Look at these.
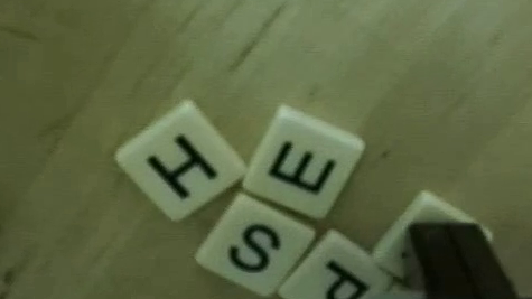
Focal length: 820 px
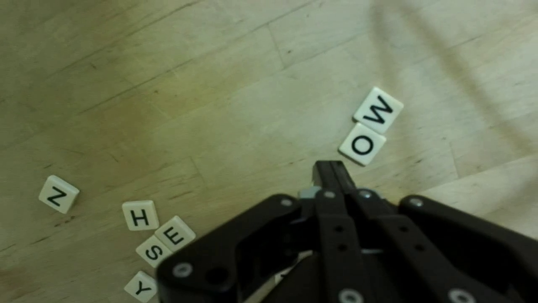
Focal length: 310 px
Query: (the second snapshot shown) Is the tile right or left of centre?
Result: left
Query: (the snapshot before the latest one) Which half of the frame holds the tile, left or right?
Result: left
